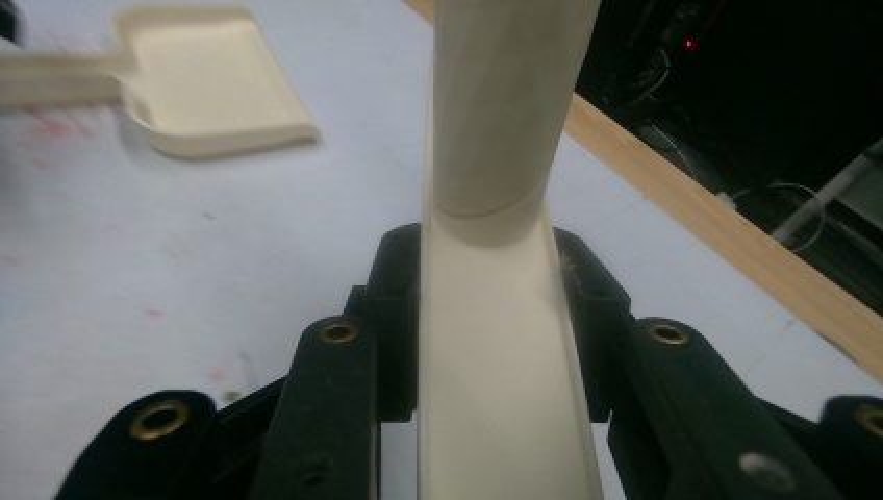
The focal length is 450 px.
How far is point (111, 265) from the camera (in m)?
0.21
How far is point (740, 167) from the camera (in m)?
1.51
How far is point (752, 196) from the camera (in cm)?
144.1
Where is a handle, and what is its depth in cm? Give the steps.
Position in the image: (40, 78)
Endpoints: (60, 57), (60, 103)
Apparent size = 103 − 57 = 46 px
Actual size ≈ 2.8 cm
Distance from the camera = focal length × actual size / apparent size = 450 × 2.8 / 46 = 27.4 cm
